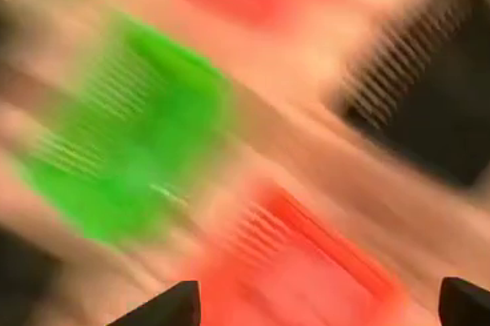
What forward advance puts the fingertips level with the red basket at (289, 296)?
Roughly 182 mm.
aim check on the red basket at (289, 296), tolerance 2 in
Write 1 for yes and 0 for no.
0
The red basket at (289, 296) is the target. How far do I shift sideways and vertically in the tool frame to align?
Left 7 mm and down 107 mm.
